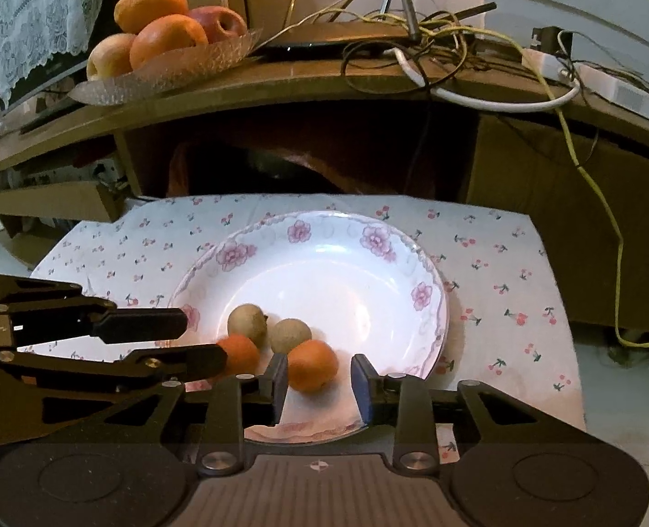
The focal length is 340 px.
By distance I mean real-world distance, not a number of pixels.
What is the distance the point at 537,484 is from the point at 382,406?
2.32 inches

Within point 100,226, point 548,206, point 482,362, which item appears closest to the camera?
point 482,362

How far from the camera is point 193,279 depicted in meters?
0.24

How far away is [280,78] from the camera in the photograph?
270 mm

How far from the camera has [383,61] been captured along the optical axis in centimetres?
29.8

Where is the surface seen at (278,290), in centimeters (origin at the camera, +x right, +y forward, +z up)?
(-3.4, 25.1, -2.0)

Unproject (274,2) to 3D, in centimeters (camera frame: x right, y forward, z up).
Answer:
(-8.6, 46.4, 46.7)

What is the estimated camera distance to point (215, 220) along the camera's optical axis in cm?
34.6

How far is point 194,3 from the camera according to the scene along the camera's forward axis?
0.38 meters

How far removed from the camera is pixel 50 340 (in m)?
0.12

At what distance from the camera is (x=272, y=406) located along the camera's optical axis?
9.5 centimetres

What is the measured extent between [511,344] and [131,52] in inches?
17.11

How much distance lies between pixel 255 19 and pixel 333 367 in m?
0.55

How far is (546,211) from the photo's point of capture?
0.943 ft

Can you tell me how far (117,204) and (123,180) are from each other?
0.04m

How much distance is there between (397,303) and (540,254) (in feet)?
0.49

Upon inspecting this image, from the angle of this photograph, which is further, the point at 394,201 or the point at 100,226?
the point at 100,226

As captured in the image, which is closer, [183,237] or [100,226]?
[183,237]

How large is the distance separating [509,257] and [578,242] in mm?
123

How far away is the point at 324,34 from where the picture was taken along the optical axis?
0.36 meters

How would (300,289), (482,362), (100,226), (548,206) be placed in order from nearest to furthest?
1. (482,362)
2. (300,289)
3. (548,206)
4. (100,226)

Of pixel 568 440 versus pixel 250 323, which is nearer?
pixel 568 440

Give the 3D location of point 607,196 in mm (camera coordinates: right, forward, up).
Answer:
(282, 245, 71)
